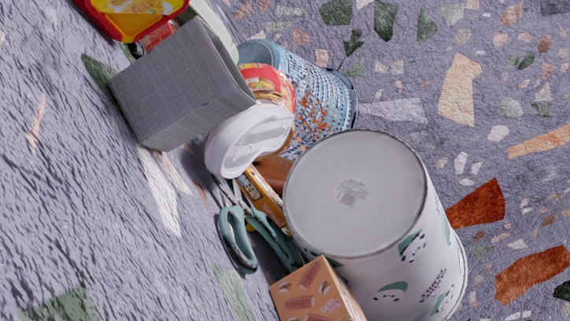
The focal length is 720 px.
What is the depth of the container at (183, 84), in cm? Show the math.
Edges: (126, 120), (230, 55)
True size ≈ 12.4 cm
Size in pixels = sqrt((230 - 126)^2 + (120 - 55)^2) = 123 px
Distance from the camera = focal length * true size / size in pixels = 720 * 12.4 / 123 = 72.6 cm
